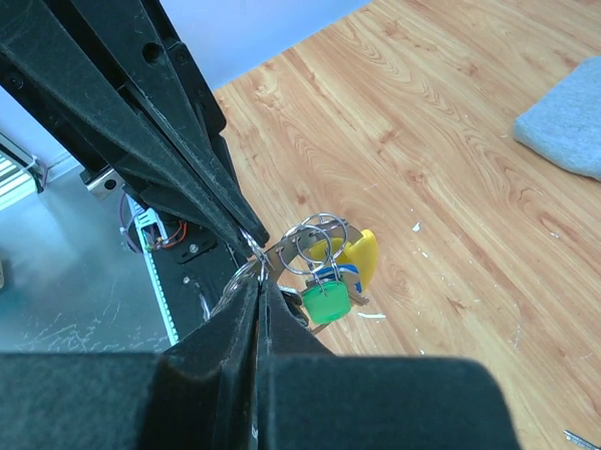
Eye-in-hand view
Q: Horizontal alignment with the green key requires moving which way, left or right?
A: Right
Q: What's the z-distance of the green key from the camera?
A: 7.0 inches
